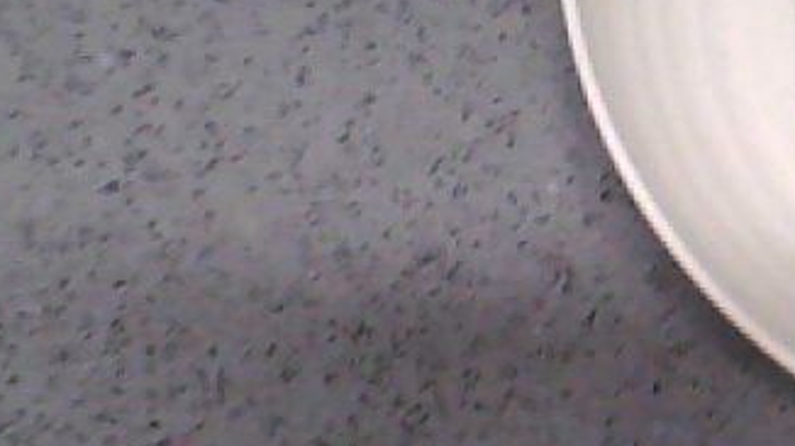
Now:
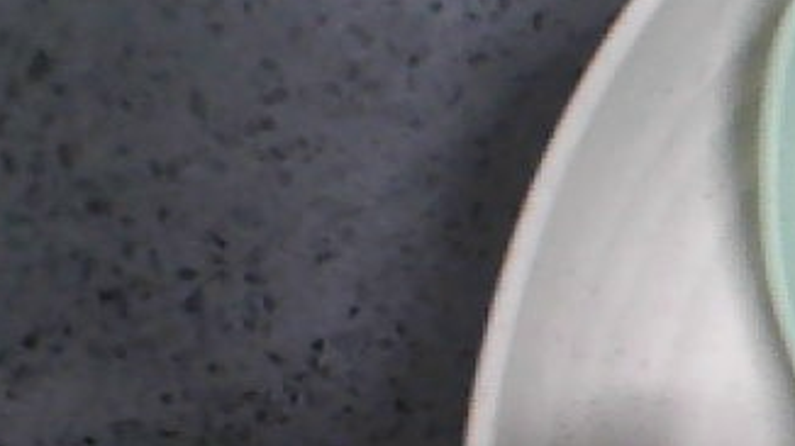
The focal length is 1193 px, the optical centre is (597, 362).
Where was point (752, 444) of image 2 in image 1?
out of view
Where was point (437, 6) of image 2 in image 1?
out of view
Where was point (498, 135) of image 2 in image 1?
out of view
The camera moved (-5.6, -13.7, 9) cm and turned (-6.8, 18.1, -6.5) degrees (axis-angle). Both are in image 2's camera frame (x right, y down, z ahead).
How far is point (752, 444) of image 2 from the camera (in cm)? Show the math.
In image 1: out of view, so can't triangulate
Depth by eye ≈ 16.7 cm
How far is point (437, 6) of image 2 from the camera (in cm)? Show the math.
In image 1: out of view, so can't triangulate
Depth by eye ≈ 15.8 cm
